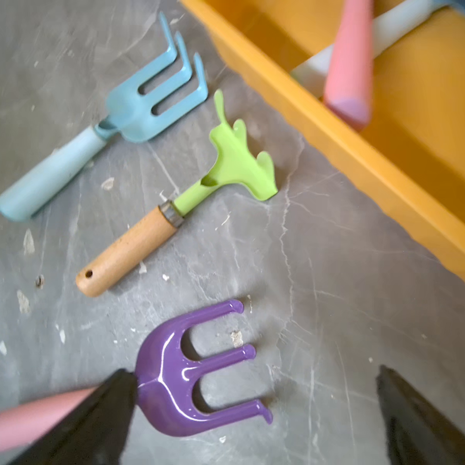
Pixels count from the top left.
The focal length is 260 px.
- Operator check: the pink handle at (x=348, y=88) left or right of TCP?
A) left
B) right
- B) right
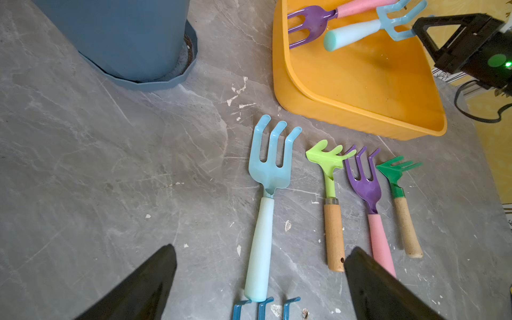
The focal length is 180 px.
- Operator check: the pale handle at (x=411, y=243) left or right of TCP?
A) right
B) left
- A) right
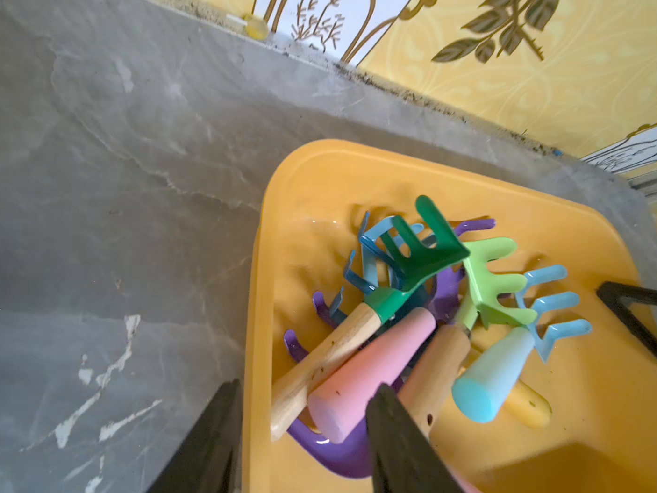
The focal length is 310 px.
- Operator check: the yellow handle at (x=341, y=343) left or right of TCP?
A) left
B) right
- B) right
